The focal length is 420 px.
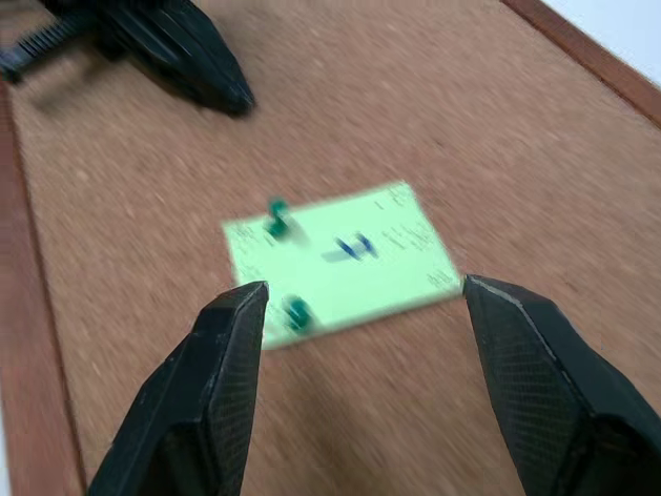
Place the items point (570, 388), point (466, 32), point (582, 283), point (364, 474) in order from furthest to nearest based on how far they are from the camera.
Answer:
point (466, 32)
point (582, 283)
point (364, 474)
point (570, 388)

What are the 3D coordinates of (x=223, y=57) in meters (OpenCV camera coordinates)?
(-0.048, -0.087, 0.187)

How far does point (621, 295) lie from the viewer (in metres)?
0.148

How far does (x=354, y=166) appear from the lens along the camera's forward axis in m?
0.175

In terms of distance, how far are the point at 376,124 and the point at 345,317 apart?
92mm

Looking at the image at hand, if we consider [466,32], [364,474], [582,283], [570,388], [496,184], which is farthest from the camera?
[466,32]

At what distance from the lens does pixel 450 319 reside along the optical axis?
14.2cm

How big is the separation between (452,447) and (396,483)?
0.020 metres

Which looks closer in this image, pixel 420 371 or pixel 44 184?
pixel 420 371

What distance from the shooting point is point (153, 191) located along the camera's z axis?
0.166 meters

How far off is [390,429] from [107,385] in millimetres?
89

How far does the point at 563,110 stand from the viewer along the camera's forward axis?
192 millimetres

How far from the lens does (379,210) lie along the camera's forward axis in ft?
0.536

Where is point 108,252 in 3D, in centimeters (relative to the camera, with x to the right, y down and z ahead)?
(-8.2, 0.2, 15.2)

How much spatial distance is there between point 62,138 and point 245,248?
10.3 cm

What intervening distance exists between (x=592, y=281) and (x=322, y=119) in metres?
0.127

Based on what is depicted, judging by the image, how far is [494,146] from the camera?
0.594 feet

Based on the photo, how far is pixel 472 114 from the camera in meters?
0.190

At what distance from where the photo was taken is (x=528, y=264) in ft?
0.503

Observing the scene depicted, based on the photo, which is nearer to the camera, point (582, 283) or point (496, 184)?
point (582, 283)

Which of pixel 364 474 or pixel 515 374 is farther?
pixel 364 474

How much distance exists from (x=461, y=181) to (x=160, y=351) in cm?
13.1

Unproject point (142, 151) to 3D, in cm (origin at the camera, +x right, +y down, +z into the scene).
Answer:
(-8.1, -4.1, 17.7)
